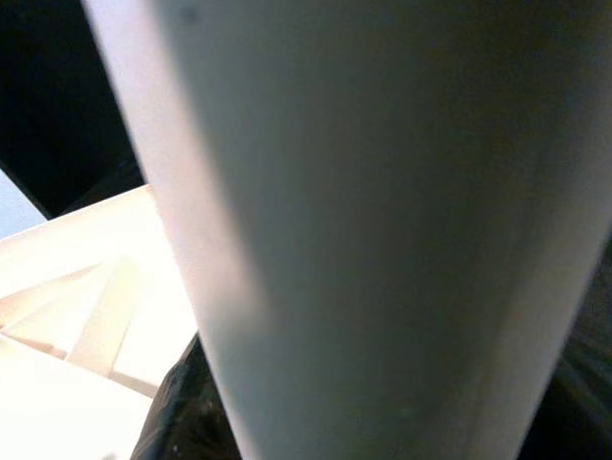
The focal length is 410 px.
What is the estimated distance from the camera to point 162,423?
0.207 ft

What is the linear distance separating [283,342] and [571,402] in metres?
0.045

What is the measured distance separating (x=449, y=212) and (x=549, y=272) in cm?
3.8

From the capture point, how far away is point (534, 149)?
4.9 centimetres

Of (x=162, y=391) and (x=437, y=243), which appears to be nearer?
(x=437, y=243)

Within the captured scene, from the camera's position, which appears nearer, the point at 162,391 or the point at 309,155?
the point at 309,155

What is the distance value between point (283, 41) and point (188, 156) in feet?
0.068

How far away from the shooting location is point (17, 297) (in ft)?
0.892

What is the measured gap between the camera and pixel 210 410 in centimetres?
6.6

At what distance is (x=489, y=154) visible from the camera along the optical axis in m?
0.044

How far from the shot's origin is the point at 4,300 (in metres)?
0.269

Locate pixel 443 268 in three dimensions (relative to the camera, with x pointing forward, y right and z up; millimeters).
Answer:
(49, 17, -5)

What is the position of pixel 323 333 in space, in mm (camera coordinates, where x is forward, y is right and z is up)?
(54, 2, -14)

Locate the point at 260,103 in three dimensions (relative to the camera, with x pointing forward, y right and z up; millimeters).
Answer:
(43, -5, 13)

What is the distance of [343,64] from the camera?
0.040 m

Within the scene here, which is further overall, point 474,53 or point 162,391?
point 162,391

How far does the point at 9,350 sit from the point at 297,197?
27.0 cm

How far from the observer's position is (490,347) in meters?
0.059

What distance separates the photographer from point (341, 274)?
1.93 inches

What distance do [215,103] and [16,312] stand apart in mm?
290

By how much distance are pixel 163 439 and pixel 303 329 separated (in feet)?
0.095
